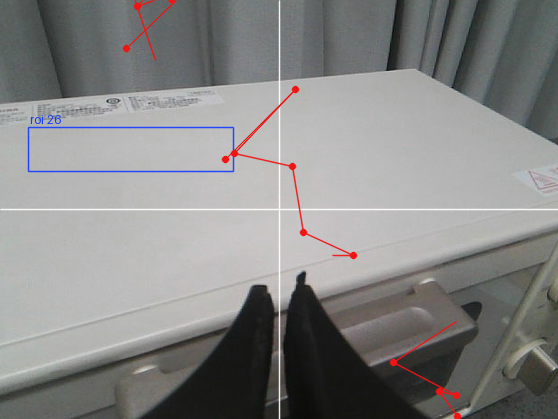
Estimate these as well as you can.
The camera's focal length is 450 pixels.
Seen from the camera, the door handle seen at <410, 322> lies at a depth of 17.5 centimetres.
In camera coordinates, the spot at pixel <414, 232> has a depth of 19.6 centimetres.
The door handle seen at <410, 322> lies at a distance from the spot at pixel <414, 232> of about 4.0 centimetres.
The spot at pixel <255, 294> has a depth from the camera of 10.4 centimetres.
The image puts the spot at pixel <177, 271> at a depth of 16.6 centimetres.
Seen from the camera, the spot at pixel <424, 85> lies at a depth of 34.8 centimetres.
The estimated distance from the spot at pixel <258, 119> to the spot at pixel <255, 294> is 18.9 centimetres.
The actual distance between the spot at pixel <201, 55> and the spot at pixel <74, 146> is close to 27.2 centimetres.
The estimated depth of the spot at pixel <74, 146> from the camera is 23.3 centimetres.
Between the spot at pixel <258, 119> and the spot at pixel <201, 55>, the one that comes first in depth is the spot at pixel <258, 119>.
